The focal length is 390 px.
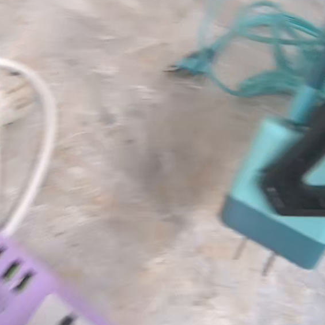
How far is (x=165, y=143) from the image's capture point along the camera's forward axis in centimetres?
31.4

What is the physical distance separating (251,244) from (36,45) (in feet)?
0.818

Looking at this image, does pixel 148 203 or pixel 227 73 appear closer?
pixel 148 203

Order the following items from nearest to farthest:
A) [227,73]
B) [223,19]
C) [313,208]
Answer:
1. [313,208]
2. [227,73]
3. [223,19]

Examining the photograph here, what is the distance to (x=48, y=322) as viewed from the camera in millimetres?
204

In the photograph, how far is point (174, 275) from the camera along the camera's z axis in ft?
0.866

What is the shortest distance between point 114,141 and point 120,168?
0.92 inches

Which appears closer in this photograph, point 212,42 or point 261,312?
point 261,312

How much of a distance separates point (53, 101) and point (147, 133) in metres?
0.084

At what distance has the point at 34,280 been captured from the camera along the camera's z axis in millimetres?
212

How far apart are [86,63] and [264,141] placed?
0.746 ft

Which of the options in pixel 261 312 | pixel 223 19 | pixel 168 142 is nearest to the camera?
pixel 261 312

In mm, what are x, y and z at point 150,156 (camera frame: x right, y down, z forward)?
(-12, -5, 306)

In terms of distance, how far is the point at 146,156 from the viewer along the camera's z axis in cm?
30.6

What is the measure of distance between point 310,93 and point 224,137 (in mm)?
160

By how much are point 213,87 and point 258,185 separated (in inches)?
7.71

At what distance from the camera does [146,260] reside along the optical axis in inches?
10.49

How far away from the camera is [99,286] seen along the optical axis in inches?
9.99

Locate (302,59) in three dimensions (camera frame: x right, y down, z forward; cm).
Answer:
(12.5, -8.9, 37.6)

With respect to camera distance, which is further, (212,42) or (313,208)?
(212,42)

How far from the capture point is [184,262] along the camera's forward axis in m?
0.269

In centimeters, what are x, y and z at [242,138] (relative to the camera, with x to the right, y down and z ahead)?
(6.1, -1.8, 32.5)

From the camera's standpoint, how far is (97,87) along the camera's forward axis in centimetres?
33.5
